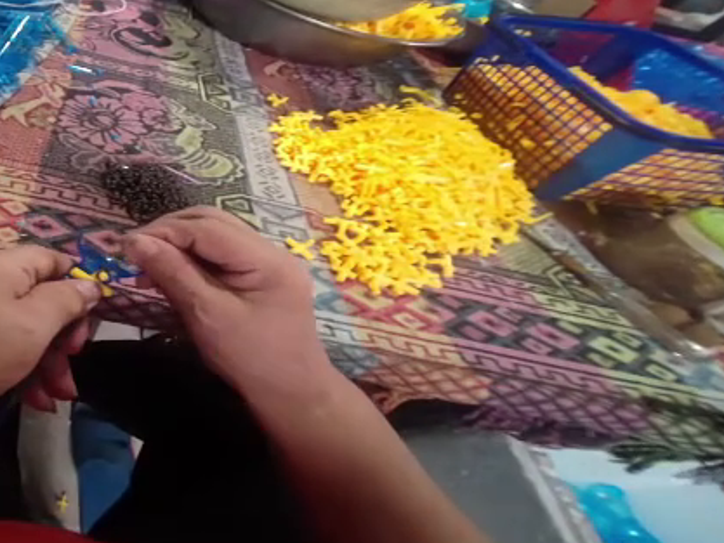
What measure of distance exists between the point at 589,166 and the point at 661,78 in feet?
0.854

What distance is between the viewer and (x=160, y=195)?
0.403m

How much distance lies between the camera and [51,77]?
423mm

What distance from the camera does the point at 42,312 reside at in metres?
0.223

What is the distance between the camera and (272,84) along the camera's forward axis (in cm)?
62.5

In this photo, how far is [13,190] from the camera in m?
0.331

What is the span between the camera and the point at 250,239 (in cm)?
28.1

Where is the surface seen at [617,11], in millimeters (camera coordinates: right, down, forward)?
(306, -428, 882)

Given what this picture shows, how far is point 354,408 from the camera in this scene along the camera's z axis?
306 mm

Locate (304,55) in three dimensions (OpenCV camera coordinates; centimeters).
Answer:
(-2.7, -31.8, 67.7)

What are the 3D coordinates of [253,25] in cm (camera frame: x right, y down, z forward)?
(-7.4, -35.5, 62.6)

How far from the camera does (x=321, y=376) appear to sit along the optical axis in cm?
29.4

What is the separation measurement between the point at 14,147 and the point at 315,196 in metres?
0.264

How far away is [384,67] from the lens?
2.629 ft
